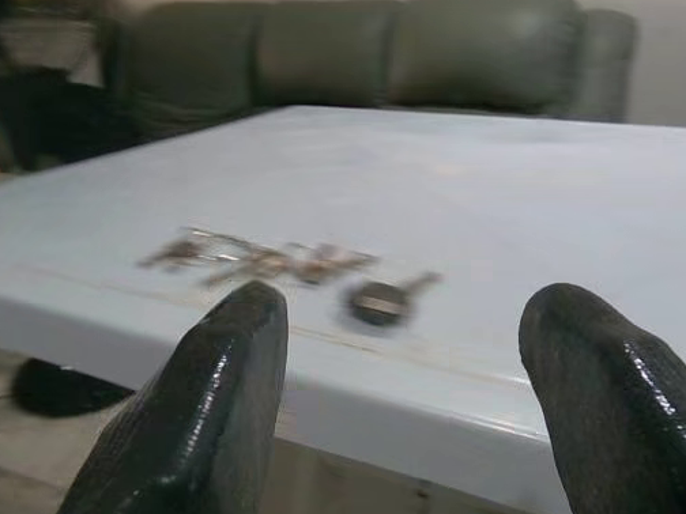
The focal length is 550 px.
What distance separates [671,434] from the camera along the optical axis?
0.060 metres

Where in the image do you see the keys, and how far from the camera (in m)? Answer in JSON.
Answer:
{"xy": [260, 259], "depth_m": 0.364}

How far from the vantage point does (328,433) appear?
0.242 m

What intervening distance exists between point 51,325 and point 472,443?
0.238 metres

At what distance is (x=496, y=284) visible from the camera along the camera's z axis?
32.5 centimetres

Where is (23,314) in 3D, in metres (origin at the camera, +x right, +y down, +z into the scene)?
(-0.183, 0.033, 0.321)

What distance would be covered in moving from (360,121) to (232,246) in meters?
0.539

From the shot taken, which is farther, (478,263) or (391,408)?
(478,263)

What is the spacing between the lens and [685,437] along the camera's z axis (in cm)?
5.9

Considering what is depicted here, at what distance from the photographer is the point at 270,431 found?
8.6 centimetres

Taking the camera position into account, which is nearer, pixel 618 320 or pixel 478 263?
pixel 618 320

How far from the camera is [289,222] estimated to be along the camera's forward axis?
43.1cm

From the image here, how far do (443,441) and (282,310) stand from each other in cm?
14.7

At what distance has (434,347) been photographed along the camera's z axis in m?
0.265

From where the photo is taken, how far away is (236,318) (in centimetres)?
8.1

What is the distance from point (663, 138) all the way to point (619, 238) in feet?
1.596

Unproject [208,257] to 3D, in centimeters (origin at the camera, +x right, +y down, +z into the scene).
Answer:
(-8.9, 0.1, 37.0)

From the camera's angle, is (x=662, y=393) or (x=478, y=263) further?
(x=478, y=263)
